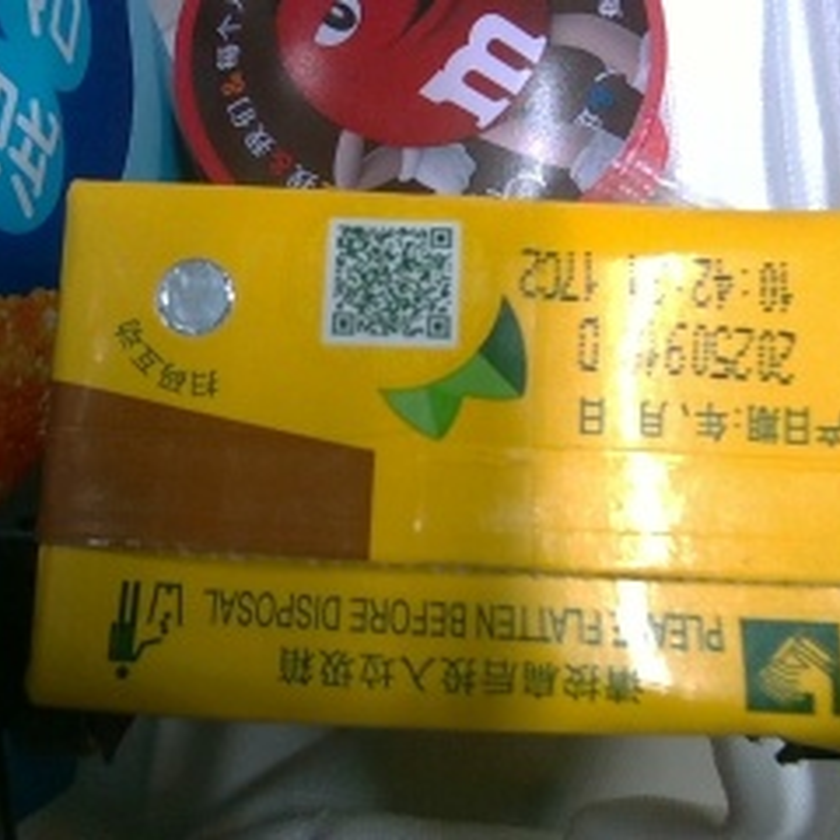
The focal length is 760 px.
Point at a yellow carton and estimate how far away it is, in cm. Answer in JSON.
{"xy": [474, 484], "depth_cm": 5.1}
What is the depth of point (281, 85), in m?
0.095
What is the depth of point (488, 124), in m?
0.092
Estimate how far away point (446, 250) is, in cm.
5.3
